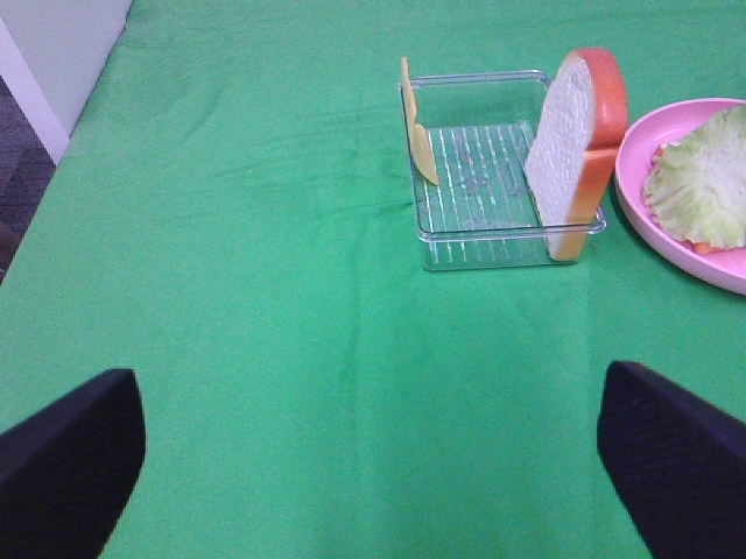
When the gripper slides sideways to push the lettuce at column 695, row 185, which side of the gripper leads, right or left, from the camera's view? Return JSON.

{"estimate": "right"}

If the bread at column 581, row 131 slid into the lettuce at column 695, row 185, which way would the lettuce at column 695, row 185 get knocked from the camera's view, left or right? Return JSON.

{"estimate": "right"}

